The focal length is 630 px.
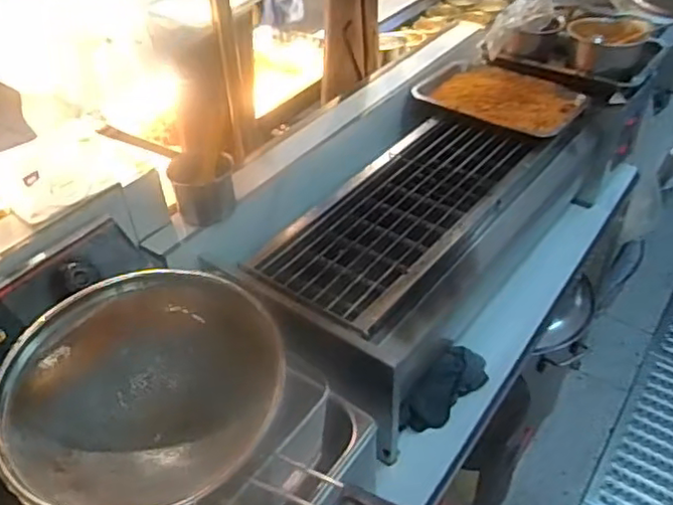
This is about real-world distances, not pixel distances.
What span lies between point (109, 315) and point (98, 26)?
1.18 metres

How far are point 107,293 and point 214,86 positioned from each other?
541 mm

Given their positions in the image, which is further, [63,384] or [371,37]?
[371,37]

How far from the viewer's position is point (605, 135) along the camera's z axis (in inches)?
47.97

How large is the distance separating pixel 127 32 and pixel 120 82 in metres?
0.13

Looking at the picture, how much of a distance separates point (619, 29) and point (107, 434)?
116.1 cm

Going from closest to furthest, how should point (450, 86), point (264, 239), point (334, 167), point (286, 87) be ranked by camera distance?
point (264, 239) → point (334, 167) → point (450, 86) → point (286, 87)

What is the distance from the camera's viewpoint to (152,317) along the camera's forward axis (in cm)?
72.2

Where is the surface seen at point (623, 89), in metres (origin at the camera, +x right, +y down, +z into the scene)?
(0.542, -0.309, 1.183)

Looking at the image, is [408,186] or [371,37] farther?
[371,37]

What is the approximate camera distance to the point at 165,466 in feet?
2.01

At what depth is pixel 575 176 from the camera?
4.048 feet

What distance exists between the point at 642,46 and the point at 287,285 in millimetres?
840

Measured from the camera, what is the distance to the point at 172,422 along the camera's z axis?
2.256ft

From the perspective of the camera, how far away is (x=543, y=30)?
4.148ft

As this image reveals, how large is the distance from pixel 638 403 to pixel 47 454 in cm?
169.2

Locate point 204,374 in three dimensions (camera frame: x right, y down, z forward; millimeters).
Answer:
(-151, 140, 726)

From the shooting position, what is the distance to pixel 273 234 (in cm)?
100.6

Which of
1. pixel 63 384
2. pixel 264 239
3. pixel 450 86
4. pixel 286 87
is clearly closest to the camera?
pixel 63 384

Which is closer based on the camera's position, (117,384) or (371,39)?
(117,384)

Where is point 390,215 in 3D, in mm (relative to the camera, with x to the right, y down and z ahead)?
(86, -58, 996)

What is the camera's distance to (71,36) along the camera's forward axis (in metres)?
1.58

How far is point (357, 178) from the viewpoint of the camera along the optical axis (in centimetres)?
107.2
